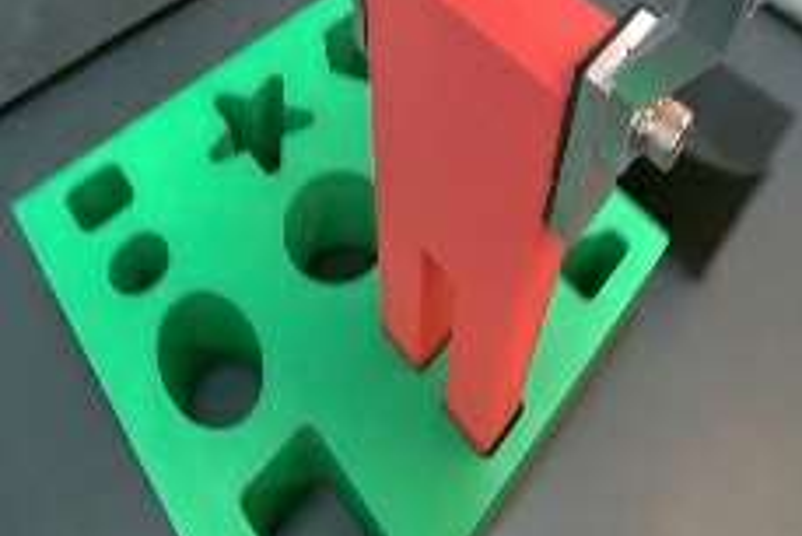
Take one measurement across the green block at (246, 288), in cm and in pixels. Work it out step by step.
Physical size ≈ 23.5 cm
Edge pixels: (78, 165), (510, 482)
Apparent size = sqrt((510 - 78)^2 + (482 - 165)^2) = 536 px
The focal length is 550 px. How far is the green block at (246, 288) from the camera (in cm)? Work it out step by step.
Depth = focal length * physical size / apparent size = 550 * 23.5 / 536 = 24.1 cm
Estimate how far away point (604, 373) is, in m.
0.292
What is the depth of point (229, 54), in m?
0.394
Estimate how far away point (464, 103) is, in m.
0.130
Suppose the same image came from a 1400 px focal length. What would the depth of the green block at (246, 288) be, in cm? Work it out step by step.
Depth = focal length * physical size / apparent size = 1400 * 23.5 / 536 = 61.4 cm
